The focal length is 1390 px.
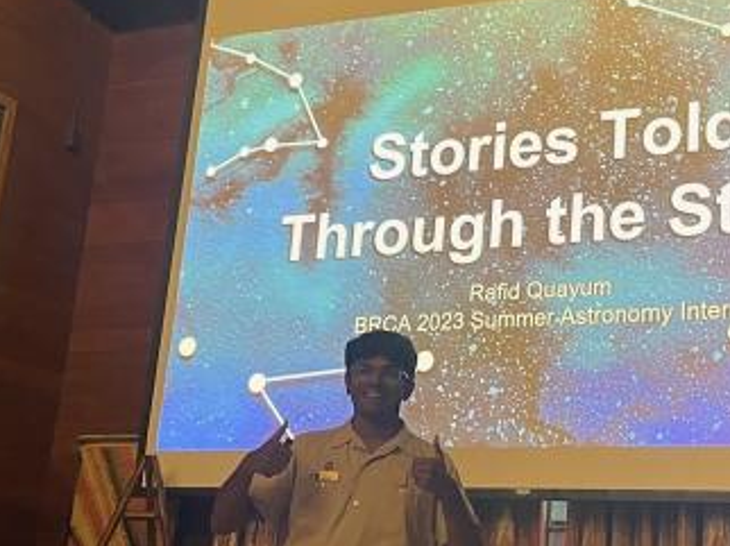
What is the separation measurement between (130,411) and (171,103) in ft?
4.70

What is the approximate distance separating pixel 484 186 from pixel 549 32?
2.16 ft

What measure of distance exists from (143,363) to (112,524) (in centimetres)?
94

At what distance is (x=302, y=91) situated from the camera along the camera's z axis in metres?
5.74

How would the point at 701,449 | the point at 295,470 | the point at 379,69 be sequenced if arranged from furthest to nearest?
1. the point at 379,69
2. the point at 701,449
3. the point at 295,470

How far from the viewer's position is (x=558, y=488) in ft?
15.5

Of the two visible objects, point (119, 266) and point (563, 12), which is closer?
point (563, 12)

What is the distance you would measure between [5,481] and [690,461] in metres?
2.96

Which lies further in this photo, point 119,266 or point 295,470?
point 119,266

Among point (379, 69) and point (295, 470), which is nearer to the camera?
point (295, 470)

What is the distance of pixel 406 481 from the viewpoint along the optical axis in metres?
2.93

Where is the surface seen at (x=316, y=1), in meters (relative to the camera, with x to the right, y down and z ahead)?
(-0.20, -1.14, 5.91)

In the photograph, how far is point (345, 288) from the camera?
531 centimetres

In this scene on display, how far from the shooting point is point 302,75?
5768 millimetres

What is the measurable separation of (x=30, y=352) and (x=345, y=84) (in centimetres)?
181

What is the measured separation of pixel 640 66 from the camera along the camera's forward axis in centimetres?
503

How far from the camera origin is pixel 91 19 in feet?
21.8

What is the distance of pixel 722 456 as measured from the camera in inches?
176

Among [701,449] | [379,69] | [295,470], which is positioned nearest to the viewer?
[295,470]

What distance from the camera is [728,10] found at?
4942mm

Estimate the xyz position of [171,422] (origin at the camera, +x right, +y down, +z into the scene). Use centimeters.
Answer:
(-75, 58, 554)

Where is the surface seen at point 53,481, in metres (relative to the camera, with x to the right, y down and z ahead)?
(-1.33, 0.90, 6.16)

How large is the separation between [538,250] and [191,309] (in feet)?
4.84
